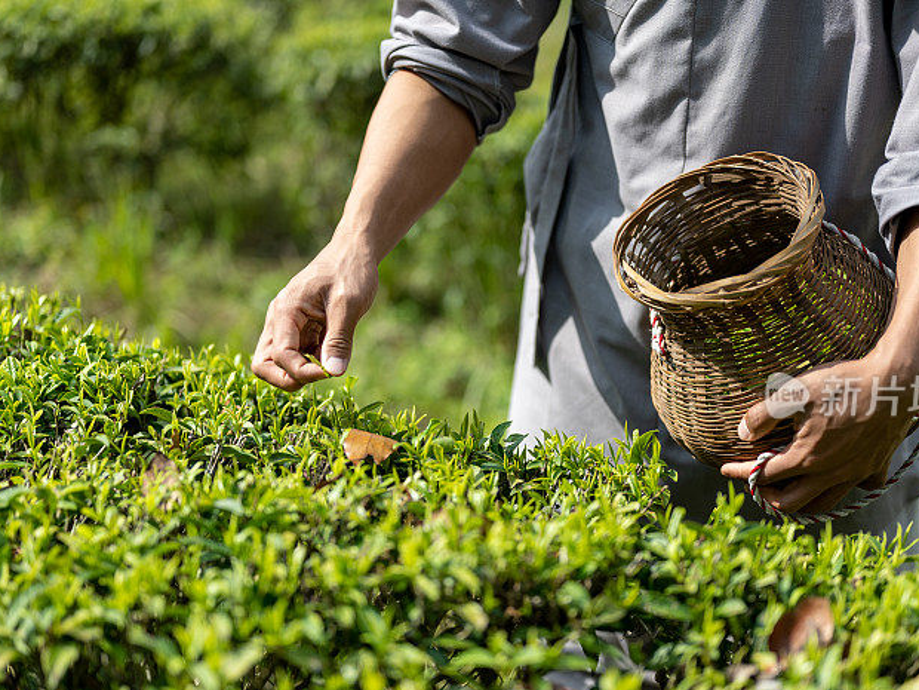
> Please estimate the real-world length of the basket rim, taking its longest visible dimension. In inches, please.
6.2 inches
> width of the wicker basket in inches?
8.1 inches
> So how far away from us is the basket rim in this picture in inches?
42.0 inches
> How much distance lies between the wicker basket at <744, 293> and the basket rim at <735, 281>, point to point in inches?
0.5 inches
